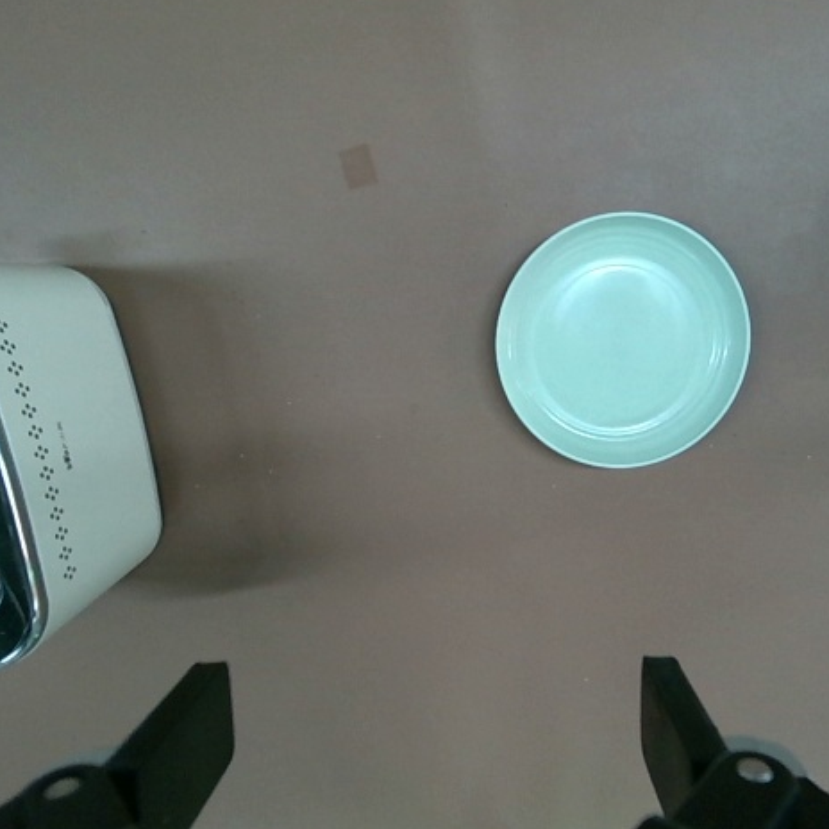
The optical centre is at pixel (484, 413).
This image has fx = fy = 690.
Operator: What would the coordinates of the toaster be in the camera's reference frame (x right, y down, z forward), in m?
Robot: -0.273, 0.027, 0.399
